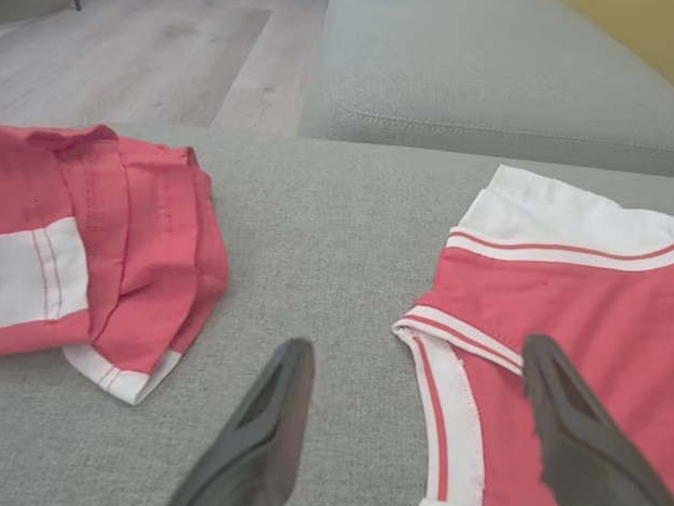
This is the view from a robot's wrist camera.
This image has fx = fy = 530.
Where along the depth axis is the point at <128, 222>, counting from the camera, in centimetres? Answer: approx. 26.9 cm
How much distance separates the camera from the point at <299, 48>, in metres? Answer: approx. 1.926 m
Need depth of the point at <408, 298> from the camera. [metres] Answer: approx. 0.277 m
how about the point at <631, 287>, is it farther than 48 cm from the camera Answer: no
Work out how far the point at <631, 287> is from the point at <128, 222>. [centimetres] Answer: approx. 26.4 cm
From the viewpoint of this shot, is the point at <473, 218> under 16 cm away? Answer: no
